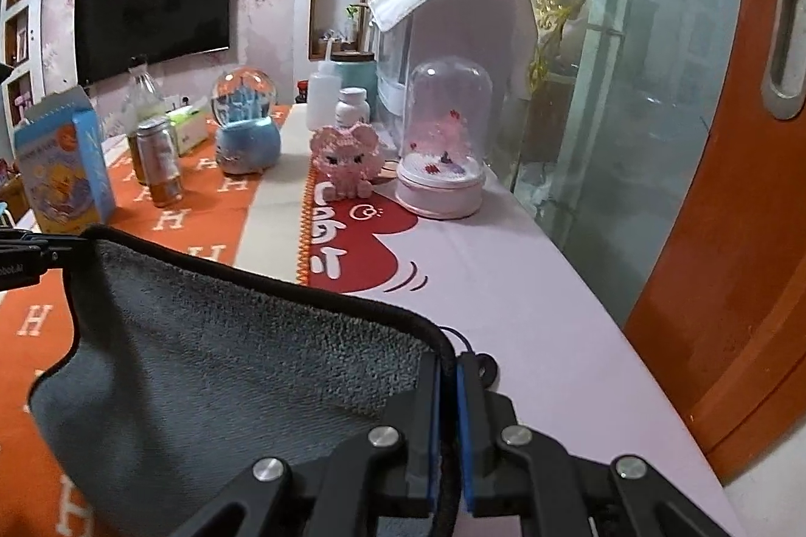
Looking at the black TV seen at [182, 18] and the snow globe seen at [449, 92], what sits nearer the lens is the snow globe.
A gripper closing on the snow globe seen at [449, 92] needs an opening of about 95mm.
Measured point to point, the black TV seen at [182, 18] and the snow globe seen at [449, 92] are 2037mm apart.
